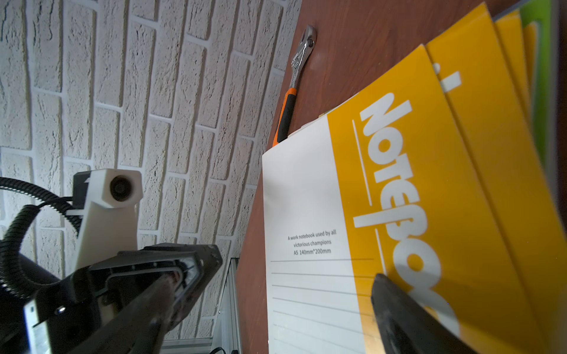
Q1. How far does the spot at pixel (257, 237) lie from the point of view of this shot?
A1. ~379 millimetres

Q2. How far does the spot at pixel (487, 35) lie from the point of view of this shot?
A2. ~79 millimetres

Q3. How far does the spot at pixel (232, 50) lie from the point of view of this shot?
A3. ~421 millimetres

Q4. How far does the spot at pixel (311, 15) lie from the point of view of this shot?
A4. ~302 millimetres

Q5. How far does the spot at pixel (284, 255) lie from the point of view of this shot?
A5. ~170 millimetres

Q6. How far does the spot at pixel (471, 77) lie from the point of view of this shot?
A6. ~82 millimetres

